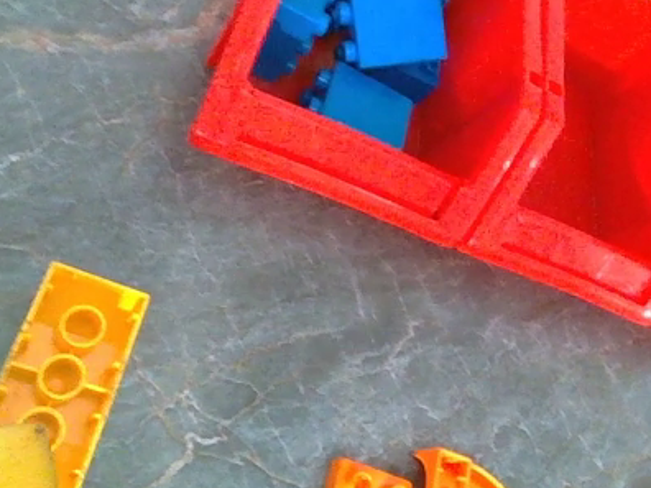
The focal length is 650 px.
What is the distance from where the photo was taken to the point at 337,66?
0.268 m

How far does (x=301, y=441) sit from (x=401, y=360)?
2.24 inches

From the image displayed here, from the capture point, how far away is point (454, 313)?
29.7 centimetres

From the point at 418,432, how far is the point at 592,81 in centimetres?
25.5

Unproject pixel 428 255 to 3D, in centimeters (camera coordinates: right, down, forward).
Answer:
(4.8, 0.5, 30.1)

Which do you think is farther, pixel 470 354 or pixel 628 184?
pixel 628 184

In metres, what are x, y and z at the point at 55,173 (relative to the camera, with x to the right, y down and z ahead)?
(-0.097, -0.026, 0.237)

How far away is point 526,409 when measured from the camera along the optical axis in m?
0.298

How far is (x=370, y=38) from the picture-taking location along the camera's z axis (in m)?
0.264

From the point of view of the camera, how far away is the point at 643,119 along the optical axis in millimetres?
353

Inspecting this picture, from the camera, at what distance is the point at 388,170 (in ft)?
0.834

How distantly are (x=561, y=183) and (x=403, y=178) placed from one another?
144mm

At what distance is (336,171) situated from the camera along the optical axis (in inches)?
9.92

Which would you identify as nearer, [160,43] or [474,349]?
[160,43]

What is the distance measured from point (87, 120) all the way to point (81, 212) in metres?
0.038

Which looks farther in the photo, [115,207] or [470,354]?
[470,354]

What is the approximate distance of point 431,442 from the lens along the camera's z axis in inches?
10.64

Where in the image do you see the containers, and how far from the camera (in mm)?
[595, 288], 296 mm
